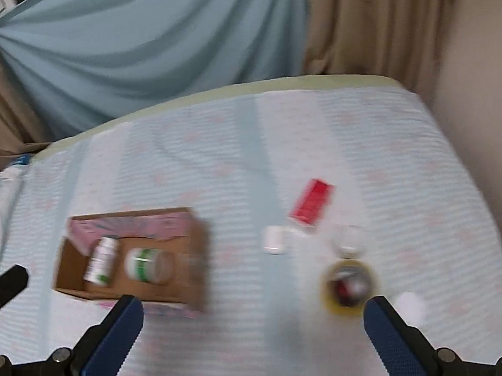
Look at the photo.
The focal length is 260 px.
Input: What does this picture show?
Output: A robot gripper is over a pale patterned surface with an open cardboard box holding two white containers, and several small objects lie to the right of the box.
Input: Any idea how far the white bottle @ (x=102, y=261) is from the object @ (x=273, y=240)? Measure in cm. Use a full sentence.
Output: The Euclidean distance from the white bottle @ (x=102, y=261) to the object @ (x=273, y=240) measures 35.9 cm.
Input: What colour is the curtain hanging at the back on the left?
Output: It is greyish blue.
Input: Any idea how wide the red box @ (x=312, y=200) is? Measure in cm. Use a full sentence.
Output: The red box @ (x=312, y=200) is roughly 5.0 cm across.
